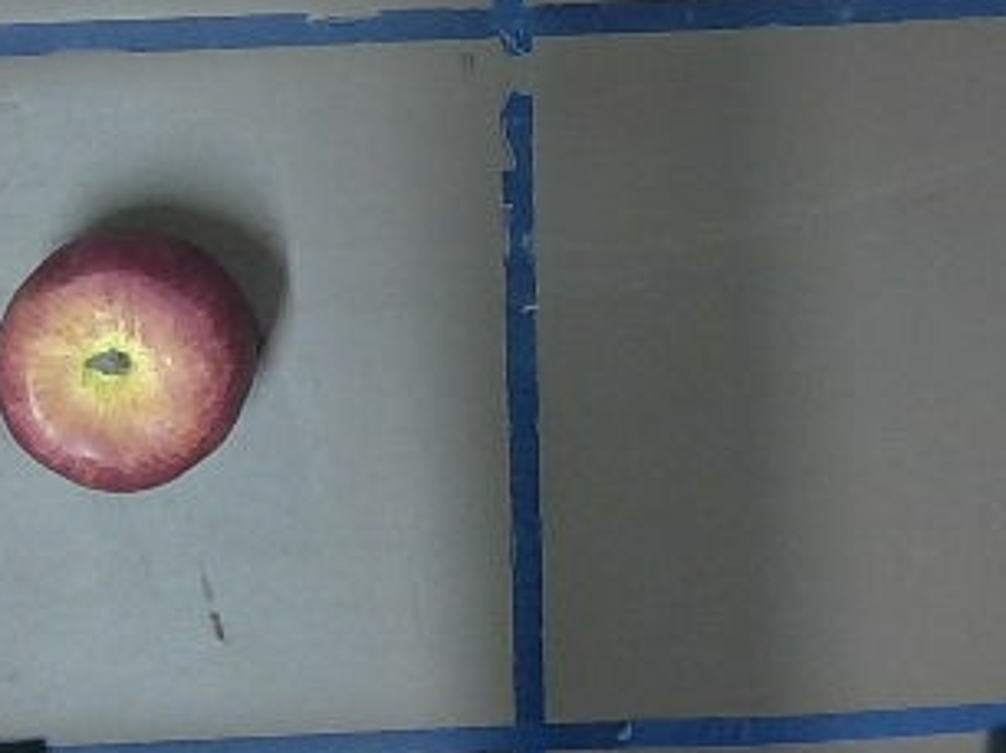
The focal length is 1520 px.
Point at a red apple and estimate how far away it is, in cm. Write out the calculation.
Position in the image: (129, 337)
Edge pixels: (66, 474), (182, 241)
Apparent size = √((182 − 66)² + (474 − 241)²) = 260 px
True size ≈ 7.4 cm
Depth = focal length × true size ÷ apparent size = 1520 × 7.4 ÷ 260 = 43.3 cm
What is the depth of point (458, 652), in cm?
50.4
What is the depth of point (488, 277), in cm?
48.4
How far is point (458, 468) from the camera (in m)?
0.494
